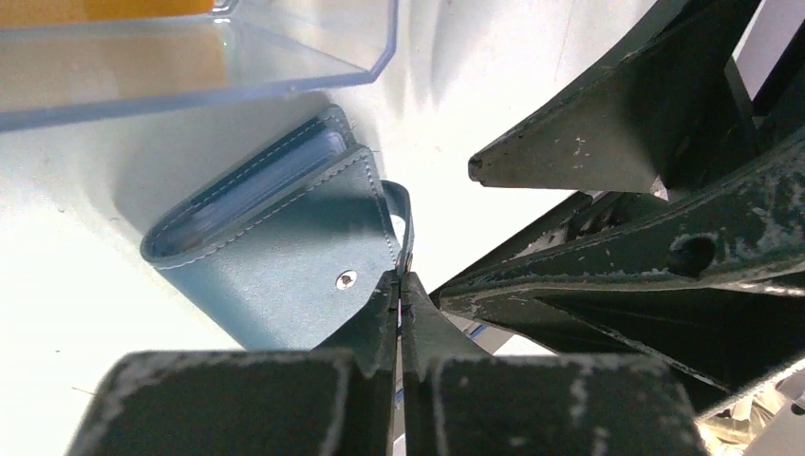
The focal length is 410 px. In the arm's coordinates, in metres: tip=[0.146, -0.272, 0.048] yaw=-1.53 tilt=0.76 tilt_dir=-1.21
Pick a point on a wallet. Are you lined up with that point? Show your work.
Wallet: pixel (275, 247)
Going straight down, the gripper lands at: (376, 261)
Gap right in the picture ≈ -0.034 m
Gap up in the picture ≈ 0.022 m
Picture right, in the arm's axes = (cos(yaw), sin(yaw)) = (cos(-1.53), sin(-1.53)) = (0.041, -0.999)
Picture up, in the arm's axes = (-sin(yaw), cos(yaw)) = (0.999, 0.041)
Move = gap right × picture right + gap up × picture up = -0.034 × (0.041, -0.999) + 0.022 × (0.999, 0.041) = (0.021, 0.035) m
Target = tip + move = (0.146, -0.272) + (0.021, 0.035) = (0.167, -0.237) m
Distance to move = √(0.021² + 0.035²) = 0.041 m
Lined up (within 0.02 m)? 0.041 ≥ 0.02, so no
